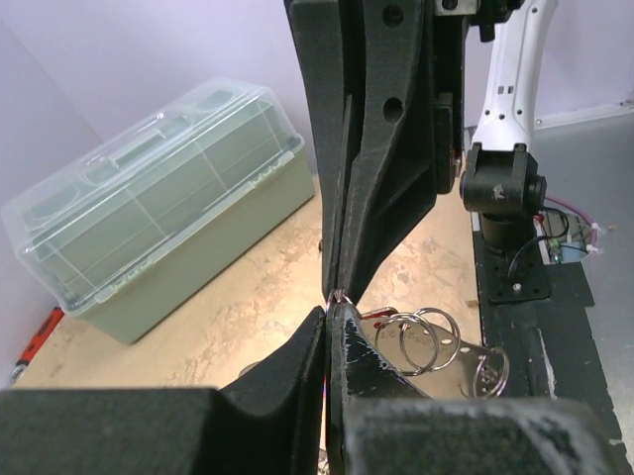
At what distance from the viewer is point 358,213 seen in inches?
6.56

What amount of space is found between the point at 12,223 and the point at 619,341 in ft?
2.454

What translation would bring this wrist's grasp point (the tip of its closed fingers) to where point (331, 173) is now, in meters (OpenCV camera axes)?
(0.000, -0.051, 0.024)

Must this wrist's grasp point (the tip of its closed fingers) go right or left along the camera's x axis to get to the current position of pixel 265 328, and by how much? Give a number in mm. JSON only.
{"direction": "left", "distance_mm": 75}

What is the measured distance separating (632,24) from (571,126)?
6.32 inches

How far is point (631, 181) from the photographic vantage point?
0.541 metres

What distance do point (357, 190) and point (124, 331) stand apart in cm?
57.7

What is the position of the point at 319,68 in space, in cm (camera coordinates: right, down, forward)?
(0.1, -6.7, 17.0)

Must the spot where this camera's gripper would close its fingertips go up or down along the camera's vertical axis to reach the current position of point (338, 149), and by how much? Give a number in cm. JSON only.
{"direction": "up", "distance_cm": 6.1}

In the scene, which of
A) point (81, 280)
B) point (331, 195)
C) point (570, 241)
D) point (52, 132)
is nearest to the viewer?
point (331, 195)

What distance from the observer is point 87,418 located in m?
0.035

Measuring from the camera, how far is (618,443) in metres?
0.344

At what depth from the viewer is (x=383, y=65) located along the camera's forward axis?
0.518 feet

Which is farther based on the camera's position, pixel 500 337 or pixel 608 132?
pixel 608 132

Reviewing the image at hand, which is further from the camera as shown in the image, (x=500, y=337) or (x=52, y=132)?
(x=52, y=132)

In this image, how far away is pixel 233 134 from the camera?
63.1cm

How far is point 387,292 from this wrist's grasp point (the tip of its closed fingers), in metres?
0.428

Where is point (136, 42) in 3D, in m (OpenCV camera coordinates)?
(-0.313, -0.341, 0.771)

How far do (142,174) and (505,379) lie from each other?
506 mm

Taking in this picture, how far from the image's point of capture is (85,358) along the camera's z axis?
680 mm

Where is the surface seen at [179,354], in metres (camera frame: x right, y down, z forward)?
(-0.192, 0.165, 0.617)

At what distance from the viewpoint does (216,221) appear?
0.647 m

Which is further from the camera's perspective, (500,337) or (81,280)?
(81,280)

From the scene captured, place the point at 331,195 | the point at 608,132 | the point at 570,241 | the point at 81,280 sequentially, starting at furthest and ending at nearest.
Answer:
the point at 608,132, the point at 81,280, the point at 570,241, the point at 331,195

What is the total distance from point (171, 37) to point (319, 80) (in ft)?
2.259

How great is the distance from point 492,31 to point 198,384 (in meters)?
0.518

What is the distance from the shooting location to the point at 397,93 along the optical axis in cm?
15.8
